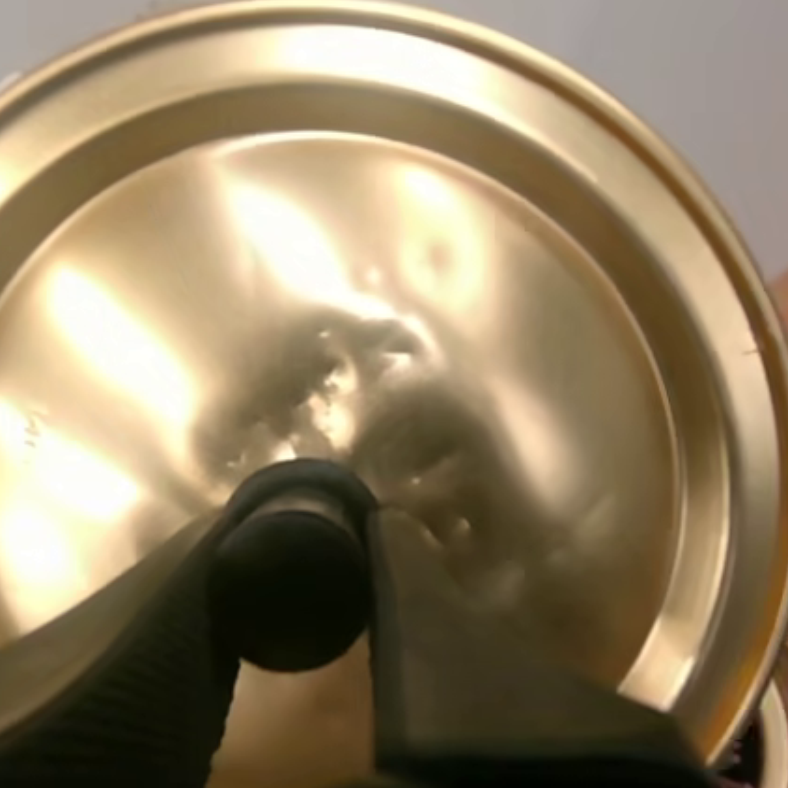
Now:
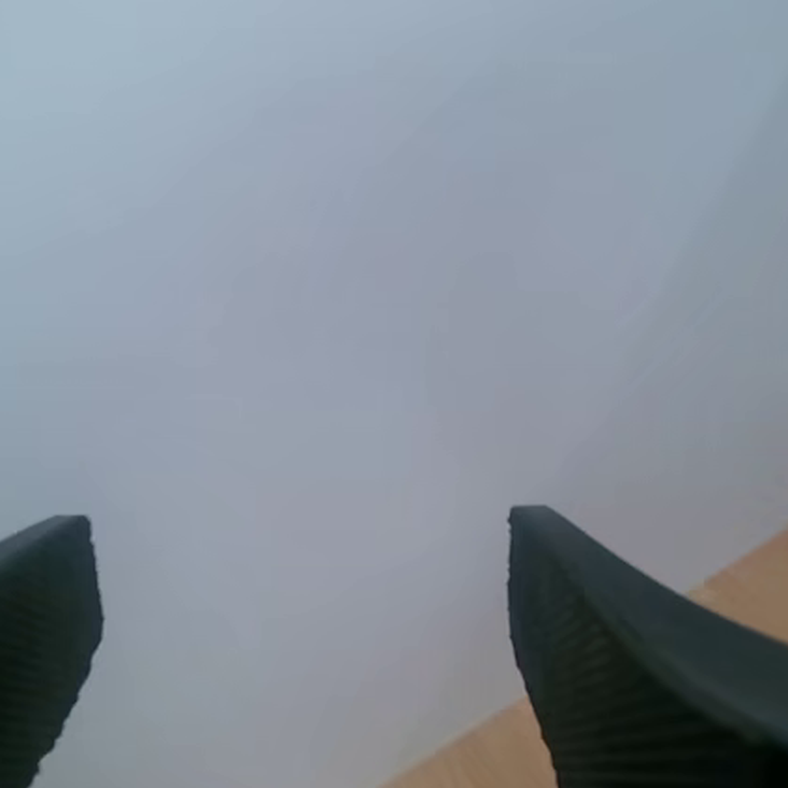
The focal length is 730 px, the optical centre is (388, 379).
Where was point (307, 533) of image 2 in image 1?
hidden
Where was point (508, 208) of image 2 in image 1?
out of view
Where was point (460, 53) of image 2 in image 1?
out of view
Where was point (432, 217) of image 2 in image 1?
out of view
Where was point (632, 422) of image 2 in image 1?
hidden
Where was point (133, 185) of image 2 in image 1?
out of view
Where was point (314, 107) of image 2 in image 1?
out of view
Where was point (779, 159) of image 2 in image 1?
out of view
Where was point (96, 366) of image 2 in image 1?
out of view
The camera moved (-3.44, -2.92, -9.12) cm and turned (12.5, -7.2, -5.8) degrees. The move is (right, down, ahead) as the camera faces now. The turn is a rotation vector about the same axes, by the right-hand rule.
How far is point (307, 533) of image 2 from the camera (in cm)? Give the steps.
Match in image 1: hidden, so can't triangulate
Depth ≈ 46.7 cm
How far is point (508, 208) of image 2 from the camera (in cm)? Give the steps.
Match in image 1: out of view, so can't triangulate
Depth ≈ 41.0 cm
